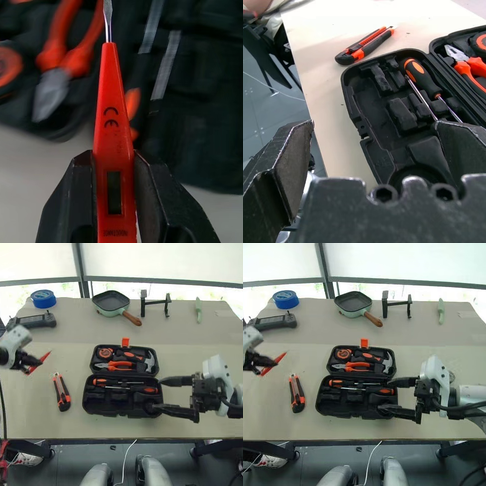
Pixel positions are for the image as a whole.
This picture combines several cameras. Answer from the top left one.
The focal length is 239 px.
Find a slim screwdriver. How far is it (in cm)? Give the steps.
Location: (111, 145)
Edges: (94, 142), (131, 141)
Span in the image = √((131 − 94)² + (142 − 141)²) = 37 px
Real span ≈ 1.4 cm
Distance = focal length × real span ÷ span in the image = 239 × 1.4 ÷ 37 = 9.0 cm
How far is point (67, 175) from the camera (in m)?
0.079
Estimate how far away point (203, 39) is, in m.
0.213
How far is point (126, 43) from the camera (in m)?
0.204
